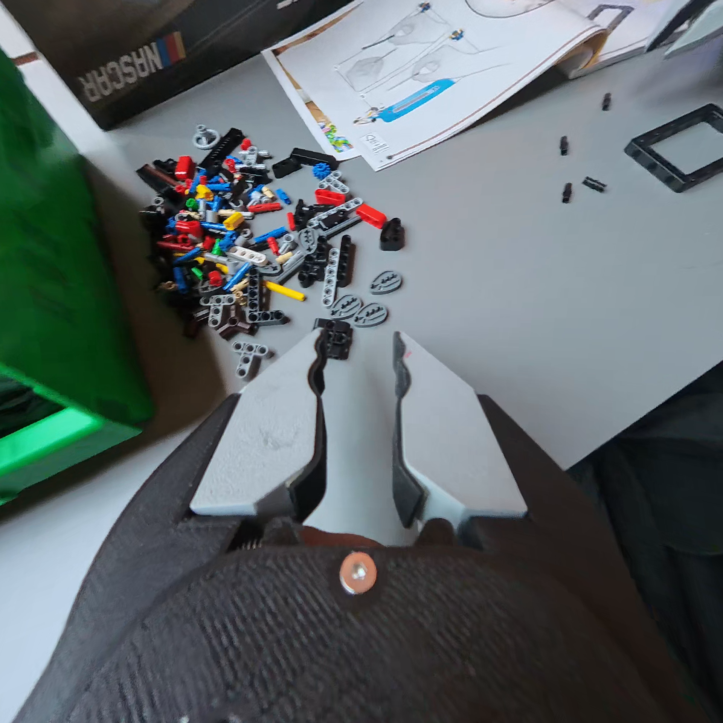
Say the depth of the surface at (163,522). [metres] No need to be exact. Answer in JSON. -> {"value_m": 0.06}
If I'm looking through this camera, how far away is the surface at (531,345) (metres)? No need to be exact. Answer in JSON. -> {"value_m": 0.19}
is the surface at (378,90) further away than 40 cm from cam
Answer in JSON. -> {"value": false}
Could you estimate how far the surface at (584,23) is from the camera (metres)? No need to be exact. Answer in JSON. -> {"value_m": 0.25}
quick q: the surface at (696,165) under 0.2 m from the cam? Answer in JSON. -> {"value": false}
